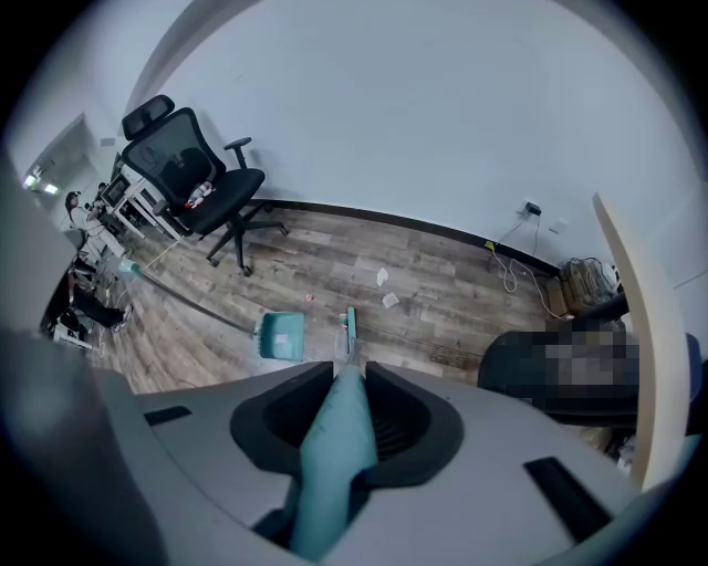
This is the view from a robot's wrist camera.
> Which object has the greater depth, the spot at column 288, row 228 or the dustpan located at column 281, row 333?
The spot at column 288, row 228 is more distant.
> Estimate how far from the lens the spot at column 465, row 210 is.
Maybe 816 mm.
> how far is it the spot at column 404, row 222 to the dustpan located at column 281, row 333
It's about 1006 mm.
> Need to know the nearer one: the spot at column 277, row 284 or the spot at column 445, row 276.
The spot at column 445, row 276 is nearer.
